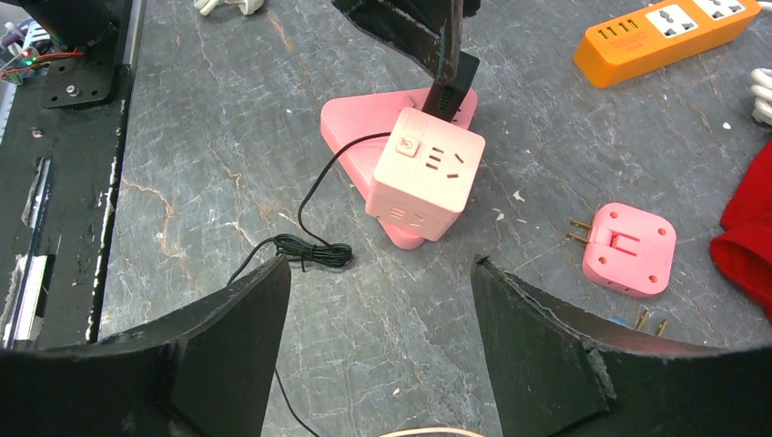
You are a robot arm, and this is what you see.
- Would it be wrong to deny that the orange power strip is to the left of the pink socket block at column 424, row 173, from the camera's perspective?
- no
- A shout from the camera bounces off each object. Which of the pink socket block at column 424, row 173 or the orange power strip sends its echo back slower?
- the orange power strip
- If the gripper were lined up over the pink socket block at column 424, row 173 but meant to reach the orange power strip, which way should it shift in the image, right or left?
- right
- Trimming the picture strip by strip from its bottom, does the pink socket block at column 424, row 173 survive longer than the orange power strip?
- no
